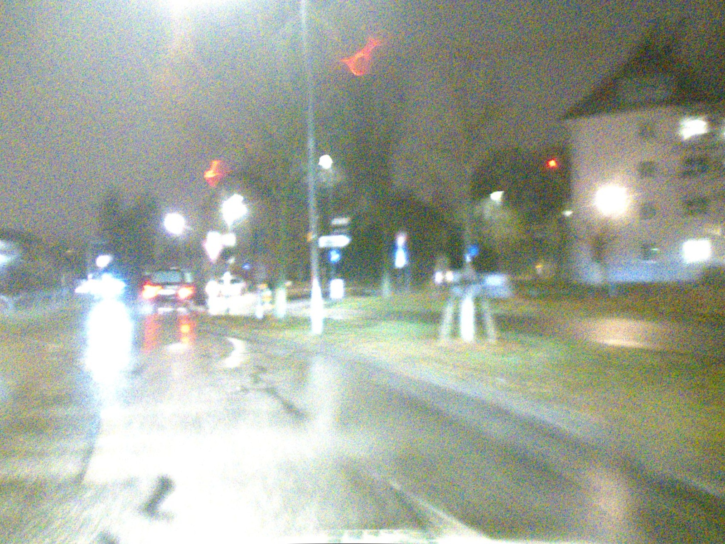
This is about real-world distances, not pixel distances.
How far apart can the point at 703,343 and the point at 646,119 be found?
139 ft

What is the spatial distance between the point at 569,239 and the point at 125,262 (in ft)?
108

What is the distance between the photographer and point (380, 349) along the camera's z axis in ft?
44.7

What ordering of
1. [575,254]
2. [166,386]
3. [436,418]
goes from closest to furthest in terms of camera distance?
[436,418] < [166,386] < [575,254]

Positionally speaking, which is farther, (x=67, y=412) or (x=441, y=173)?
(x=441, y=173)

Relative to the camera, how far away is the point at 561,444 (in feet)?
22.4

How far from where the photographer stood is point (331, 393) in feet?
31.3

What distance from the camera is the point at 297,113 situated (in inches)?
910

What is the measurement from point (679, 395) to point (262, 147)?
13569 millimetres

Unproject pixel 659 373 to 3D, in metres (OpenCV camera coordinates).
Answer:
(4.16, 1.36, 10.37)

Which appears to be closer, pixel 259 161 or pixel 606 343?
pixel 606 343

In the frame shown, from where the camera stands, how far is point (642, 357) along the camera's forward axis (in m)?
12.1

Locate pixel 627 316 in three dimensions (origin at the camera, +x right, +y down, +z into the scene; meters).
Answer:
(6.96, 1.12, 19.43)

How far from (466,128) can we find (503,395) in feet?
21.6

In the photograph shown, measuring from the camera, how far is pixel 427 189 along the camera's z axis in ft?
47.2

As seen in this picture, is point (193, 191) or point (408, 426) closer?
point (408, 426)

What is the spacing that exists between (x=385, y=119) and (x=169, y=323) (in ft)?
43.4

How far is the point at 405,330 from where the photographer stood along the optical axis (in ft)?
59.8

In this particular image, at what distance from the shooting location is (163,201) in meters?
26.8

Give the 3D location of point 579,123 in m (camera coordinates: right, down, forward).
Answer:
(15.90, -10.33, 54.01)

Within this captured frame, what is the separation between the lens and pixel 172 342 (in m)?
31.9

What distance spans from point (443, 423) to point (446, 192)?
291 inches

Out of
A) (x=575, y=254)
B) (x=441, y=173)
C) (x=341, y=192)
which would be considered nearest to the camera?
(x=441, y=173)
